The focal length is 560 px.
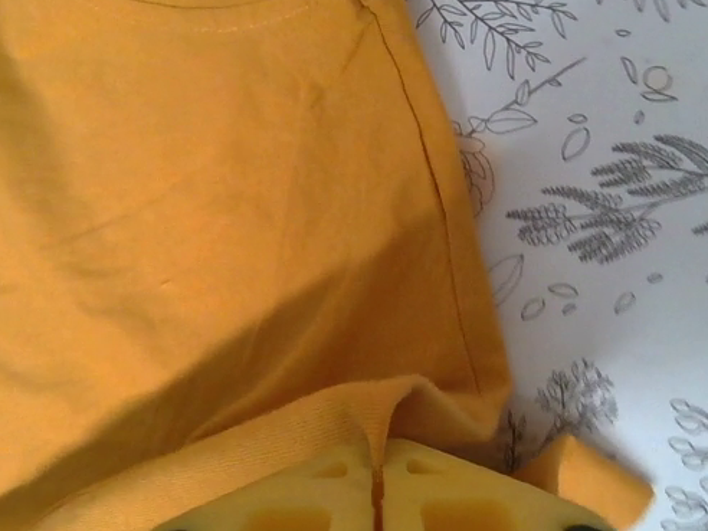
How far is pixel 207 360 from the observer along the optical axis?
166mm

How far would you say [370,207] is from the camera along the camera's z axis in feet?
0.49

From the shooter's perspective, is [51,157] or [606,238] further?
[51,157]

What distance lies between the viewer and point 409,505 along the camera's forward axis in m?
0.07

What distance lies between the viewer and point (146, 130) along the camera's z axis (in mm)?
172

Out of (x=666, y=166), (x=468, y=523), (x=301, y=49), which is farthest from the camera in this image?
(x=301, y=49)

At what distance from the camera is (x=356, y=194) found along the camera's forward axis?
0.15m

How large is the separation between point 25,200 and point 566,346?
0.556 feet

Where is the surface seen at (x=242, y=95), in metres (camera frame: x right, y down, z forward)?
(-0.032, -0.049, 0.162)

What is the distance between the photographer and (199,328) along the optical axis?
0.17m

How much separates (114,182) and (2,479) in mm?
109

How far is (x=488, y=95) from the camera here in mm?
142

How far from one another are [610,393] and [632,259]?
0.03 m

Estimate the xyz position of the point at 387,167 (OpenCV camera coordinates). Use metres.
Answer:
(0.009, -0.026, 0.147)

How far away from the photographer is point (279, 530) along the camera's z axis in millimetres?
74

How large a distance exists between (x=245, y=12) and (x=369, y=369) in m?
0.11

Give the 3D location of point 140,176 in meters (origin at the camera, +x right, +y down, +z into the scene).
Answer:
(-0.066, -0.027, 0.174)

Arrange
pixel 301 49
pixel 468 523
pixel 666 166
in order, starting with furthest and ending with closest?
pixel 301 49
pixel 666 166
pixel 468 523

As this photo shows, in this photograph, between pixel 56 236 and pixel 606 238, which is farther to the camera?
pixel 56 236

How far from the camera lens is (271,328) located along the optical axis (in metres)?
0.16

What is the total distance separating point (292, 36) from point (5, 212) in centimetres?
11.2

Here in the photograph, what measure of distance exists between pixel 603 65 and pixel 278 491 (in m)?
0.12

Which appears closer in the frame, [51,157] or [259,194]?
[259,194]
